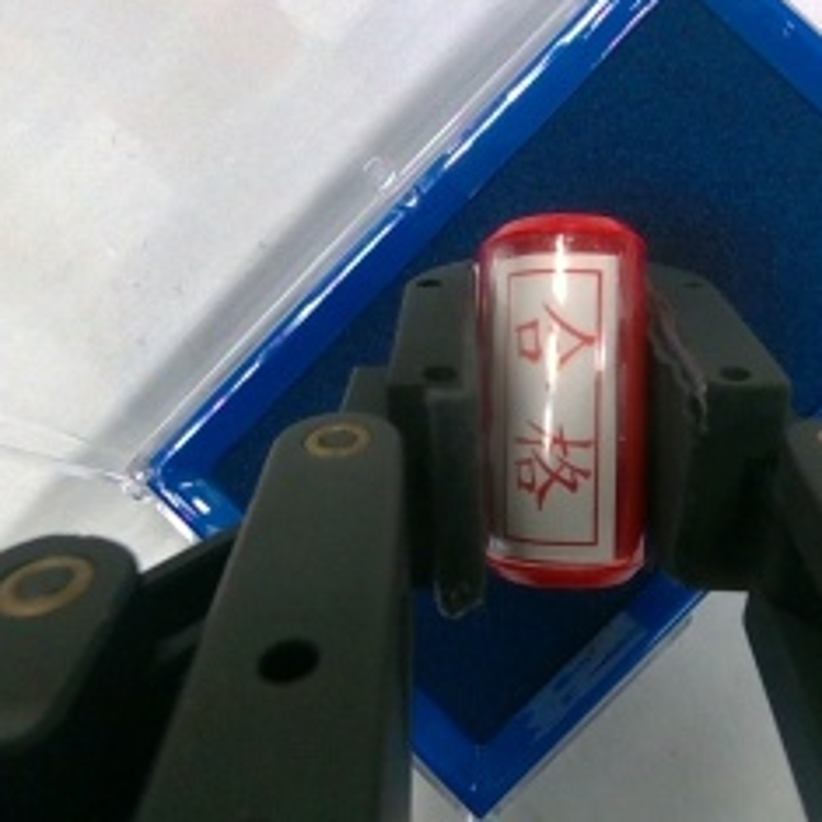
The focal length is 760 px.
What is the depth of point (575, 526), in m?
0.10
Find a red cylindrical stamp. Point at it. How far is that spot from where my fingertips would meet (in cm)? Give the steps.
Where the fingertips would meet: pixel (533, 369), depth ≈ 10.8 cm
Red cylindrical stamp: pixel (564, 306), depth ≈ 9.9 cm
Forward = object depth - fingertip depth = 9.9 - 10.8 = -0.9 cm
Right of the fingertips ≈ 0.4 cm
Down from the fingertips ≈ -0.8 cm
Total distance = √(forward² + right² + down²) = √((-0.9)² + 0.4² + (-0.8)²) = 1.3 cm
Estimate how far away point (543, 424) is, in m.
0.10
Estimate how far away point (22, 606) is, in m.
0.06
